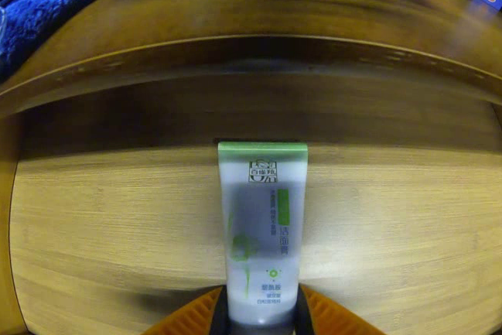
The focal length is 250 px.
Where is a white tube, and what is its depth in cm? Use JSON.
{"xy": [262, 158], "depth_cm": 11.2}
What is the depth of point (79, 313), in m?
0.14
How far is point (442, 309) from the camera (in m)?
0.14
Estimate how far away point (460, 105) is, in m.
0.17
